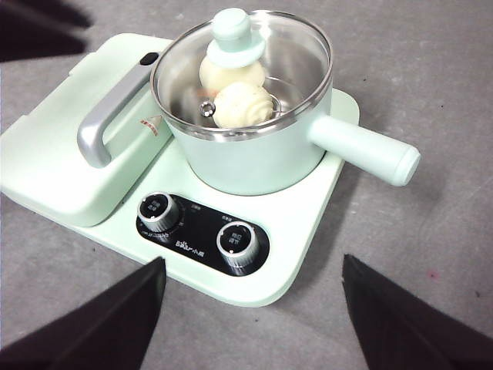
Looking at the gripper, you'd find the flat grill lid off to the left in this shot.
The side of the image the flat grill lid must move toward to reach the small steamer is the right.
Carrying the ridged bun to the flat grill lid means a horizontal move to the left in the frame.
